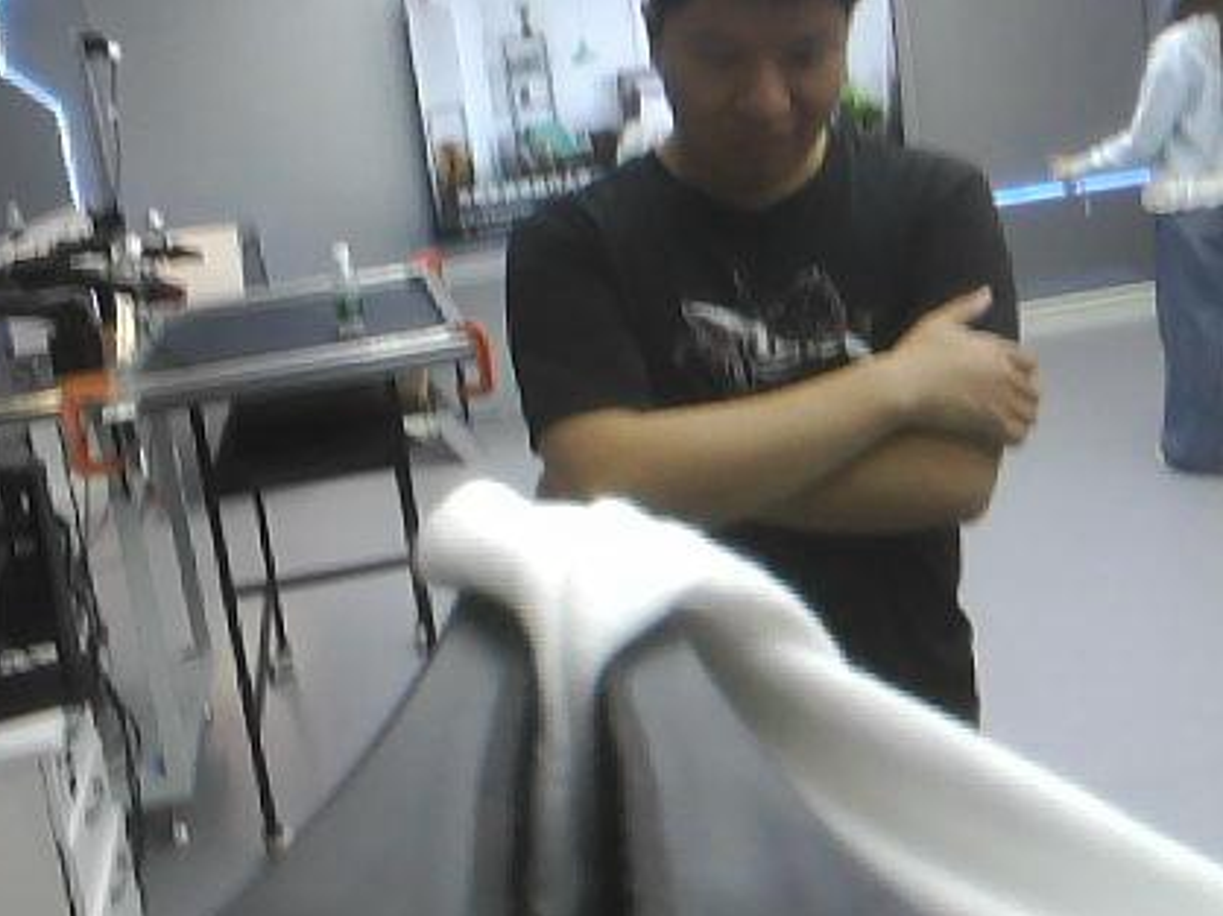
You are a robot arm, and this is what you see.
The breadth of the sleeve at 580,361 is about 0.085 m.
Between the T-shirt at 650,294 and the sleeve at 580,361, the distance is 0.082 m.
Relative to the camera, the T-shirt at 650,294 sits at a depth of 1.052 m.
